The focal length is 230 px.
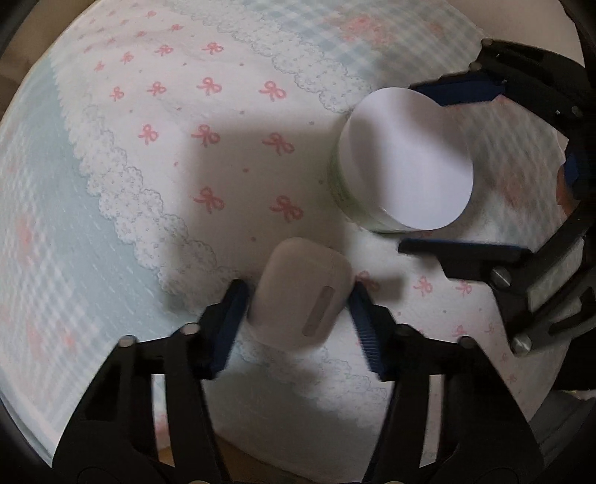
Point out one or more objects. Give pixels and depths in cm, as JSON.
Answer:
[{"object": "cloth", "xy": [178, 123], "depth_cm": 11.0}, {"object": "white earbud case", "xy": [304, 292], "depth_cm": 9.7}, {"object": "white-lidded jar", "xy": [403, 161], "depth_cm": 8.0}]

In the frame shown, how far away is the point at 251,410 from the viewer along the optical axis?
107 millimetres

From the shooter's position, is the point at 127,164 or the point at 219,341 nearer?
the point at 219,341

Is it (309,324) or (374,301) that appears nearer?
(309,324)

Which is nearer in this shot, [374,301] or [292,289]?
[292,289]

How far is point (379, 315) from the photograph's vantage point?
8.1 centimetres

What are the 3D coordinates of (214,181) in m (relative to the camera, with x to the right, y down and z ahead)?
(-0.043, -0.025, 0.111)

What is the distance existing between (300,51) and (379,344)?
0.546 feet

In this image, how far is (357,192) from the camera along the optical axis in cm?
8.6

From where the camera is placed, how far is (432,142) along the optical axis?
81mm

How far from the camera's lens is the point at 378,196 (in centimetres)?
7.9

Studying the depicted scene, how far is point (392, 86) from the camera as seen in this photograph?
122mm

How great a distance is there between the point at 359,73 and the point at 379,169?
0.090m

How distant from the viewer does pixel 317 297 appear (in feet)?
0.318

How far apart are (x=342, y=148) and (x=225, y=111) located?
0.240ft

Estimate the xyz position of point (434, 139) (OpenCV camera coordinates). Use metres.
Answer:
(0.059, -0.040, 0.081)

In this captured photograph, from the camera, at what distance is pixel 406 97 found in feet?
0.265

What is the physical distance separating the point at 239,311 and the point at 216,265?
0.097 feet
